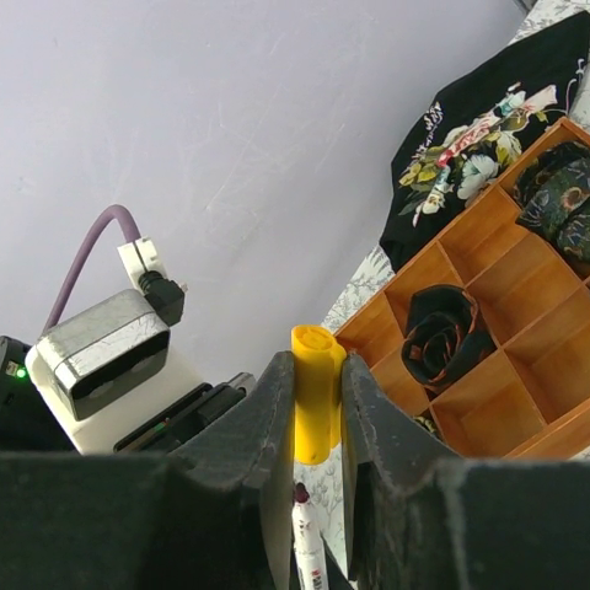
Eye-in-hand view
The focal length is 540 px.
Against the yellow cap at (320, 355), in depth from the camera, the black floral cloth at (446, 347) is farther.
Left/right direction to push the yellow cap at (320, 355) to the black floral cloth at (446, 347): right.
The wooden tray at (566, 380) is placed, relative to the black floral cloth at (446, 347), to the right in this shot.
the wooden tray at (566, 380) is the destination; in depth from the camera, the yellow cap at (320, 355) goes farther
